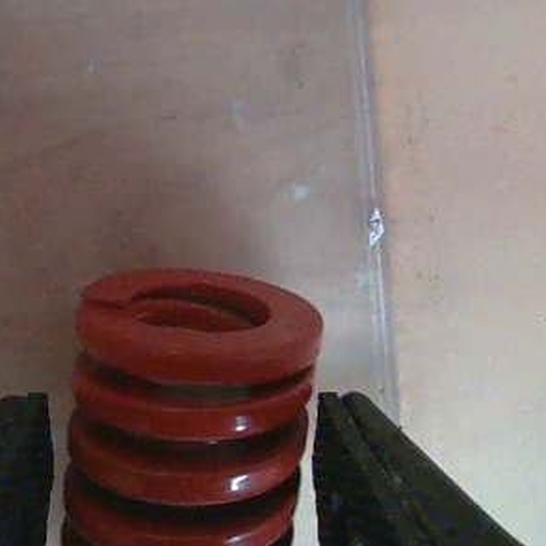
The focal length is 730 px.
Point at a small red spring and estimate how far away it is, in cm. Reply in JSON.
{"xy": [195, 363], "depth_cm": 7.9}
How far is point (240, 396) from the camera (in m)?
0.08
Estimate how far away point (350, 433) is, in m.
0.08
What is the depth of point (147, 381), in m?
0.08
